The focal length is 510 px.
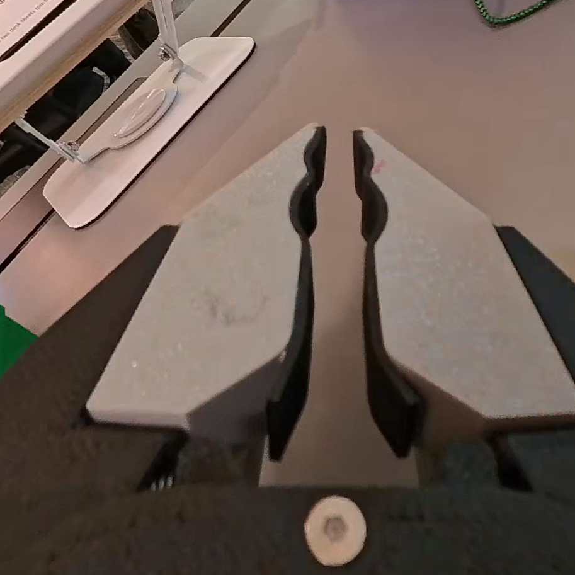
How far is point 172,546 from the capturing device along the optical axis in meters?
0.057

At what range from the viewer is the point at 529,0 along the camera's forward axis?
242 mm

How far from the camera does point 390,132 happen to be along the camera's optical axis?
0.844 ft

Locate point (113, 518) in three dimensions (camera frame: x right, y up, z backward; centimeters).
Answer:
(-1.7, -2.1, -5.9)

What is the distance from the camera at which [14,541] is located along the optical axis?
0.206 feet

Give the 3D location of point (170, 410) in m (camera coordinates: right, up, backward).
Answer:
(-0.014, -0.014, -0.071)

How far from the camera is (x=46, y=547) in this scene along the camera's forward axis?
0.058 meters

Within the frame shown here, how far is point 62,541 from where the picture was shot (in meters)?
0.058

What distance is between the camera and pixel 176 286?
0.086 m

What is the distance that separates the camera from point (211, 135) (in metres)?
0.384

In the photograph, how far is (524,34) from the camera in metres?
0.231

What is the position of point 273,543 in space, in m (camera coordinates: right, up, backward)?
(-0.001, -0.023, -0.056)
